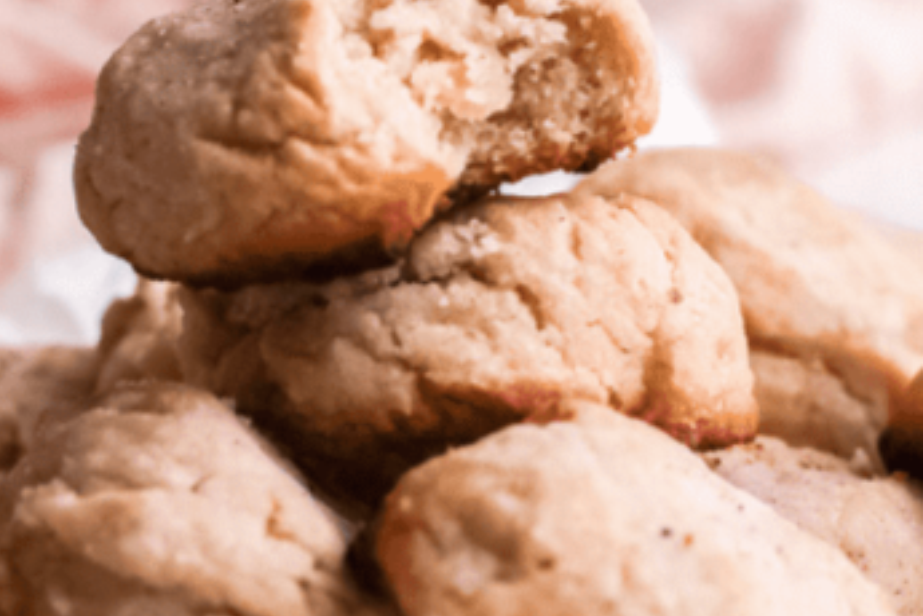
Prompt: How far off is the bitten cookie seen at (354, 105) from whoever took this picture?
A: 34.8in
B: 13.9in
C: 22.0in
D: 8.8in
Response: D

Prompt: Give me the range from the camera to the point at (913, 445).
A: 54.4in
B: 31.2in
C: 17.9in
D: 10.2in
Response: D

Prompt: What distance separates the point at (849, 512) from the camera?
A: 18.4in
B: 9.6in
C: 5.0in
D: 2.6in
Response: B

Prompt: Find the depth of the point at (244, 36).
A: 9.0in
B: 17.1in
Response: A

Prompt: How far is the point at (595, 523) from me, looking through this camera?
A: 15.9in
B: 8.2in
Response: B

